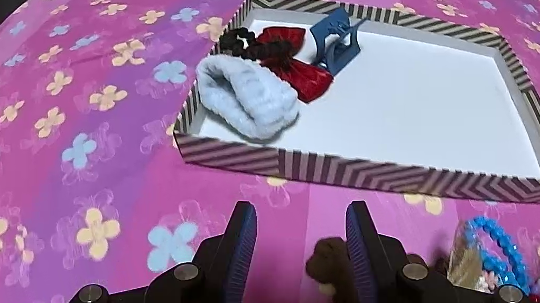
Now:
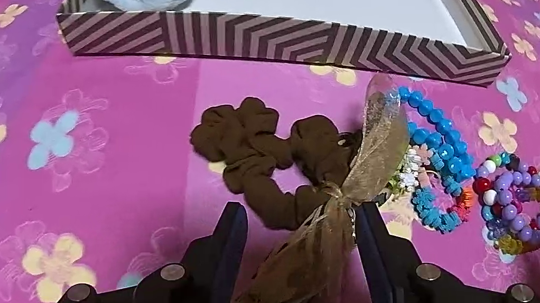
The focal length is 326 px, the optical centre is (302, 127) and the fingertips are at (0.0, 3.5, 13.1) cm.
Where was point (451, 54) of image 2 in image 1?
[524, 185]
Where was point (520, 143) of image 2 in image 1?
out of view
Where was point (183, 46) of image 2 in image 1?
[295, 173]
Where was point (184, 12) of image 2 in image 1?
[302, 152]
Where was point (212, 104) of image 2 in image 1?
[323, 235]
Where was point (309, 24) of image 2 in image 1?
[410, 168]
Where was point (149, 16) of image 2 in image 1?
[268, 151]
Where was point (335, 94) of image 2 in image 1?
[425, 224]
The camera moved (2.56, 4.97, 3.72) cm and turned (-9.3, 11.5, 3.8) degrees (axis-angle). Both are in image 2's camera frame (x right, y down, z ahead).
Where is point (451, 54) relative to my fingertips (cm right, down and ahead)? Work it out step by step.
Same point in image 1: (524, 185)
Lens distortion: too large to triangulate
Depth by eye ≈ 20.6 cm
Right of the camera ≈ 10.4 cm
Down from the camera ≈ -5.1 cm
From the fingertips = (right, down, depth) - fingertips = (10.4, -5.1, 20.6) - (0.0, 3.5, 13.1) = (10.4, -8.6, 7.5) cm
If I closed now, would that point be between the fingertips? no
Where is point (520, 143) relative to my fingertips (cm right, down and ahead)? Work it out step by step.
Same point in image 1: out of view, so can't triangulate
Depth by eye ≈ 21.5 cm
Right of the camera ≈ 17.2 cm
Down from the camera ≈ 1.3 cm
From the fingertips = (right, down, depth) - fingertips = (17.2, 1.3, 21.5) - (0.0, 3.5, 13.1) = (17.2, -2.2, 8.4) cm
If I closed now, would that point be between the fingertips? no
